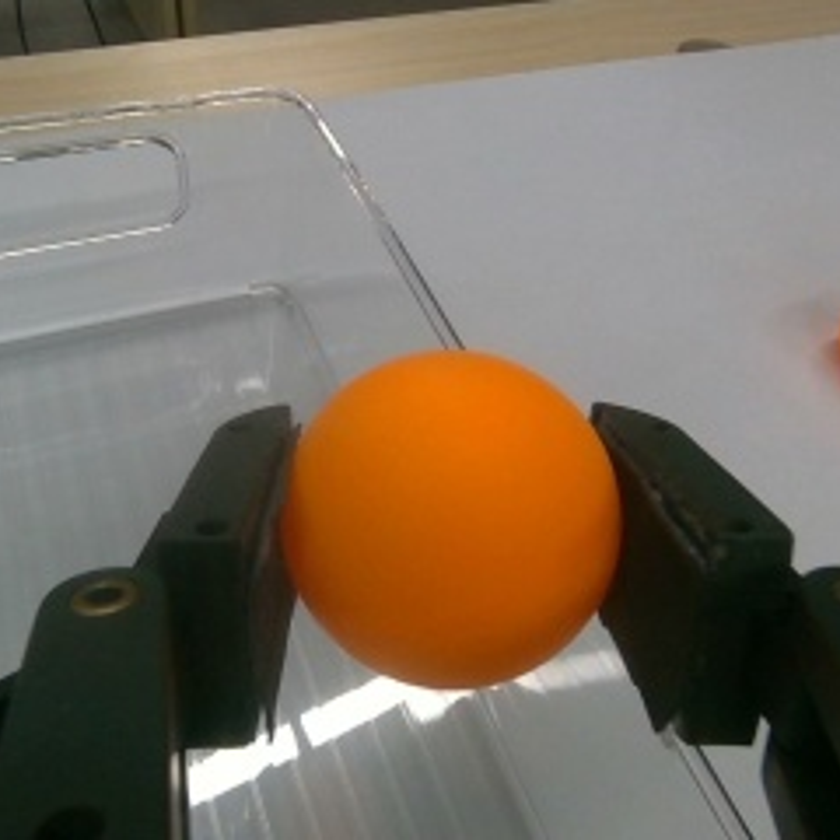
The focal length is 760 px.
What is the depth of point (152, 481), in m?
0.227
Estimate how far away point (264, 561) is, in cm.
7.2
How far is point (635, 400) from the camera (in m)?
0.266
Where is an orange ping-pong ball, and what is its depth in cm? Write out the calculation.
Position in the image: (453, 502)
Edges: (332, 399), (572, 639)
Size in pixels = sqrt((572 - 332)^2 + (639 - 399)^2) = 339 px
Actual size: about 3.4 cm
Distance = focal length * actual size / size in pixels = 760 * 3.4 / 339 = 7.6 cm
